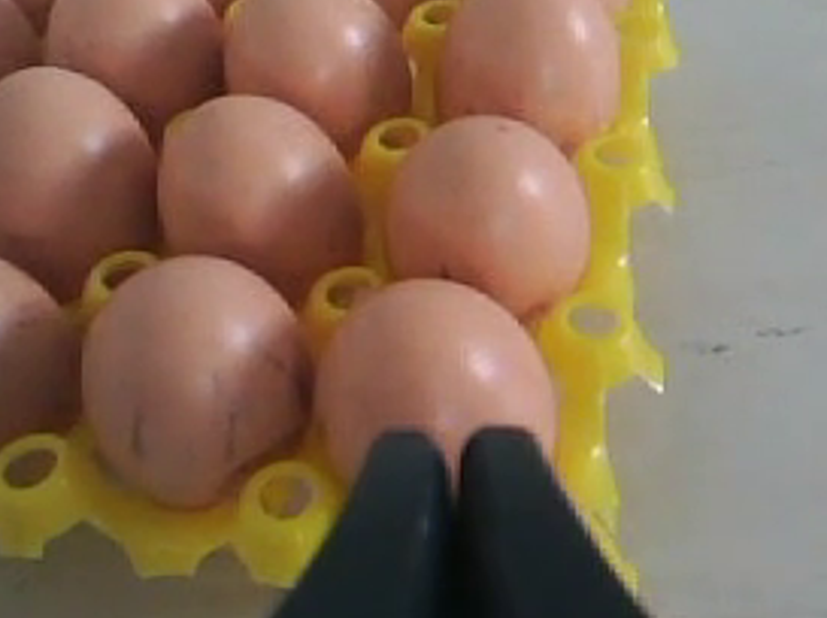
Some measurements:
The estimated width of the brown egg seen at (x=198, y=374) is 4.3 cm.
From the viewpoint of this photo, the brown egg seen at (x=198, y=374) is 26.8 cm away.
